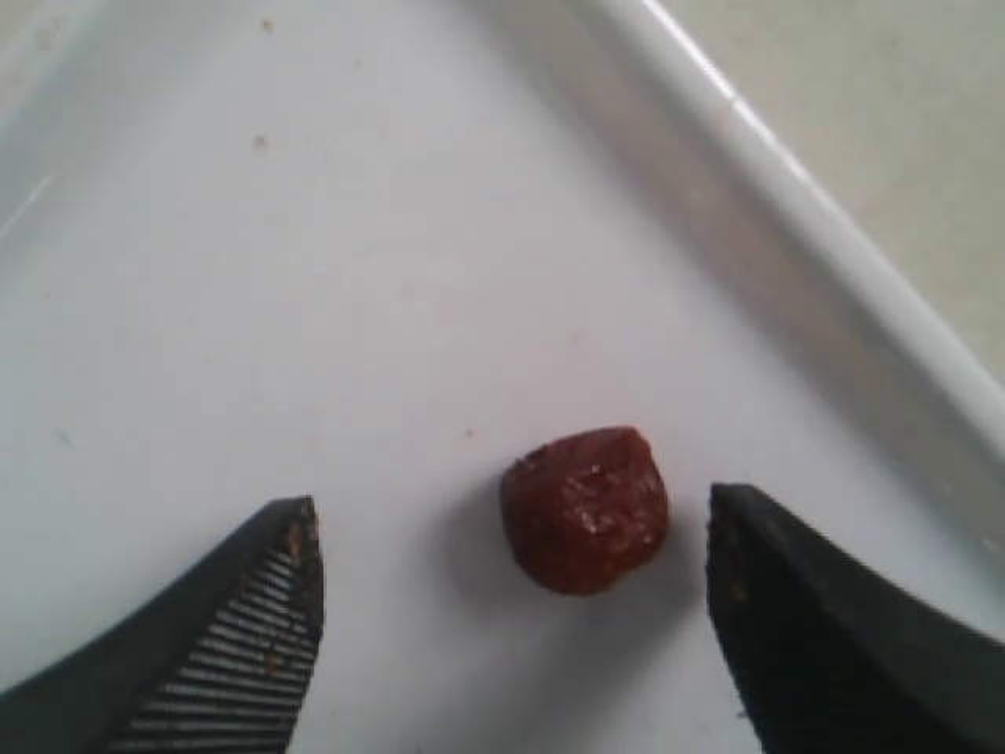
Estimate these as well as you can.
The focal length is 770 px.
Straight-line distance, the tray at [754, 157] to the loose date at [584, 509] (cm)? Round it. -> Around 6 cm
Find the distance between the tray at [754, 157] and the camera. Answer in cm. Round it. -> Around 12 cm
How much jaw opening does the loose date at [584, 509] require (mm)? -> Around 26 mm
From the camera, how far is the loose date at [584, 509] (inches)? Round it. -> Around 4 in
